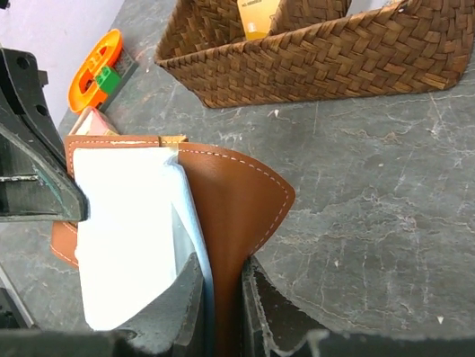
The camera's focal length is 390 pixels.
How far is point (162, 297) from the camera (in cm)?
10.0
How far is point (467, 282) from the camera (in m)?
0.21
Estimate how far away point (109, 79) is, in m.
0.58
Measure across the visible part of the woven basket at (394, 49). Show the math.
Real size ≈ 26.8 cm
Opposite edges: (156, 53), (470, 53)
Size in the image = 470 − 156 = 314 px
